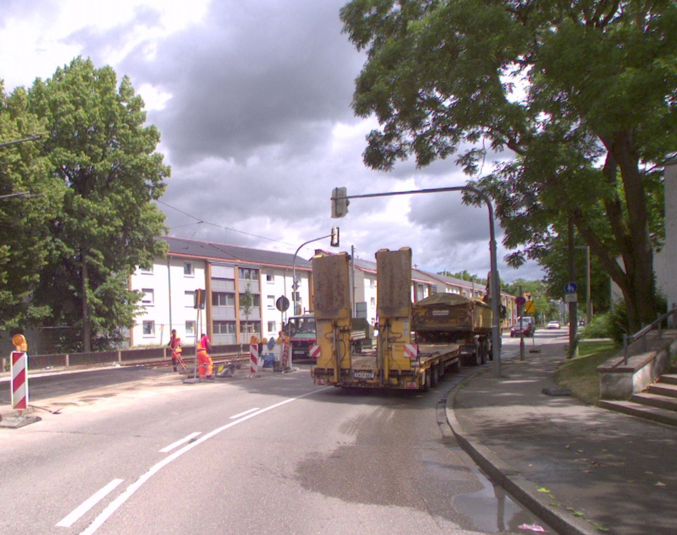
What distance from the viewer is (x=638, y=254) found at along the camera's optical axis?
64.6 feet

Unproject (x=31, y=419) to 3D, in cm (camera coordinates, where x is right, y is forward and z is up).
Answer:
(-539, 839, -260)

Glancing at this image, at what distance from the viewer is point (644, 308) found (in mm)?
19709

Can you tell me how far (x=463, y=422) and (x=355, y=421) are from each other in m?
1.77

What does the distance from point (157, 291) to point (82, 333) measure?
15.0 m

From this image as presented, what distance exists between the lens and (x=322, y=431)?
28.3ft

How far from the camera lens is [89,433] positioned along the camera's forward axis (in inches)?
301

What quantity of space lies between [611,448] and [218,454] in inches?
180

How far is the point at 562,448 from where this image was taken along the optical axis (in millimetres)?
7100

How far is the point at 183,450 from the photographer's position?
22.4 feet

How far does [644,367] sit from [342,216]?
34.9 feet

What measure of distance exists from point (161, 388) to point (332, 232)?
55.3ft

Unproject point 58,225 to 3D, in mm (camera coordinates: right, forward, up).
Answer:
(-15718, 28221, 2566)

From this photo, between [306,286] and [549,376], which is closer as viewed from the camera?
[549,376]

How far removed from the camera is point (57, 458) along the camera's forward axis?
235 inches

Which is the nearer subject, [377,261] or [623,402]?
[623,402]

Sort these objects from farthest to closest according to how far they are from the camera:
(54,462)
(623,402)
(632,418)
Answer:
1. (623,402)
2. (632,418)
3. (54,462)

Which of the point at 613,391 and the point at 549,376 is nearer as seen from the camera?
the point at 613,391

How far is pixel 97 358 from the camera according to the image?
83.6 ft

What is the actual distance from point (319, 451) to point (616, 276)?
15.7m

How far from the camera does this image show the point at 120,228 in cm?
2898

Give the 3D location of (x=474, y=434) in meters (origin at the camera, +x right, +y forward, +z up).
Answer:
(1.80, 8.05, -2.33)

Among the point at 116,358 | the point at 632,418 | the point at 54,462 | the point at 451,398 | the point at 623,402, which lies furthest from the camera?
the point at 116,358
